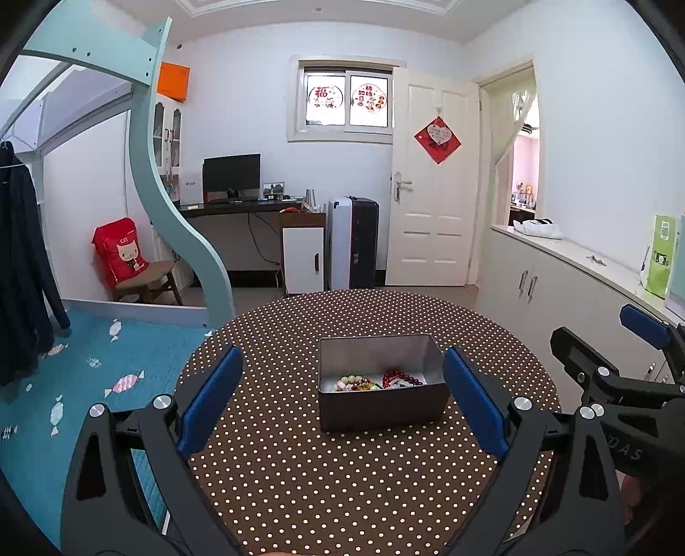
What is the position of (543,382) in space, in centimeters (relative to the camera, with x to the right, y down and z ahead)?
(31.1, 16.5, 29.4)

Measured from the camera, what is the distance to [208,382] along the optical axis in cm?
8.1

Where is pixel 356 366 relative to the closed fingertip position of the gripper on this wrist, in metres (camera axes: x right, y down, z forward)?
(0.019, 0.086, 0.205)

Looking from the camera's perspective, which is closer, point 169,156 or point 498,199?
point 169,156

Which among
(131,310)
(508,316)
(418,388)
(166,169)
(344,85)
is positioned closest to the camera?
(418,388)

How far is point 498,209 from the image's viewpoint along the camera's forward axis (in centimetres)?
222.8

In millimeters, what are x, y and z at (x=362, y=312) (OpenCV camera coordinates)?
(40, 72, 521)

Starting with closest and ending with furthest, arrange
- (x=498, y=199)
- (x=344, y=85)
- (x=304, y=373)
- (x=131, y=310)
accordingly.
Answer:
1. (x=304, y=373)
2. (x=131, y=310)
3. (x=344, y=85)
4. (x=498, y=199)

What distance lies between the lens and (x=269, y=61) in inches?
66.12

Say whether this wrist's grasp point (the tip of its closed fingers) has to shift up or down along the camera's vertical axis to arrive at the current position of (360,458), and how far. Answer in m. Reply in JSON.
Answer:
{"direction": "down", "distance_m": 0.153}

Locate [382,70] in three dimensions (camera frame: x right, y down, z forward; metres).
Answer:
(0.364, -1.904, 1.874)

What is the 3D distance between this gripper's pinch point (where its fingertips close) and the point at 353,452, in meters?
0.18

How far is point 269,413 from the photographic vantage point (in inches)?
10.82

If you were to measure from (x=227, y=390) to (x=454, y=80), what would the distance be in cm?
266.1

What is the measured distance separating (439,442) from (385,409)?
0.255 feet

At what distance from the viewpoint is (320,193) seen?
2157 millimetres

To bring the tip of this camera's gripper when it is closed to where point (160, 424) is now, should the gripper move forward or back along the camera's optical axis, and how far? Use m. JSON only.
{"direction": "back", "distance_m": 0.078}

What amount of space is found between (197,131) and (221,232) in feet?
3.23

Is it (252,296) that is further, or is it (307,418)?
(252,296)

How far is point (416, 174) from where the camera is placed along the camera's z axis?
2.06m

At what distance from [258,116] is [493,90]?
7.129ft

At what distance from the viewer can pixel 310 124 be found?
2.08m

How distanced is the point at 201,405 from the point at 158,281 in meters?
1.88

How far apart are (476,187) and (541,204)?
87.5 centimetres

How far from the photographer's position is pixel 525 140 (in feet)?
10.95

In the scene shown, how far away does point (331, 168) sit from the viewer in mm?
2103

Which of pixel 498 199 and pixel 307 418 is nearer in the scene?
pixel 307 418
